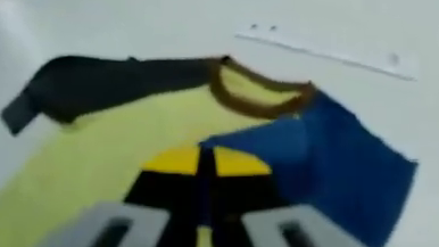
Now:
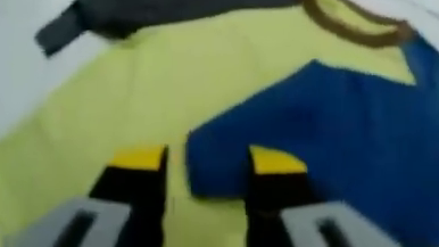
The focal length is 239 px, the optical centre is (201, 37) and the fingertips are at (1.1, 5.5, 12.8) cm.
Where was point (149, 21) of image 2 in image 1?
[87, 107]
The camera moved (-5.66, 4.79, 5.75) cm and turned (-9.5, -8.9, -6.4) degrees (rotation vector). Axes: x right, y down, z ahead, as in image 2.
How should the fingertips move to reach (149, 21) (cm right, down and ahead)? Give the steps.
Match in image 1: (87, 107)
Lens distortion: too large to triangulate
Depth by eye ≈ 26.1 cm
Right of the camera = (x − centre x) × depth / focal length = (149 − 201) × 26.1 / 239 = -5.7 cm
Down from the camera = (y − centre y) × depth / focal length = (21 − 37) × 26.1 / 239 = -1.7 cm
Offset = (right, down, depth) − fingertips = (-5.7, -1.7, 26.1) − (1.1, 5.5, 12.8) = (-6.8, -7.2, 13.3) cm
Between the fingers? no
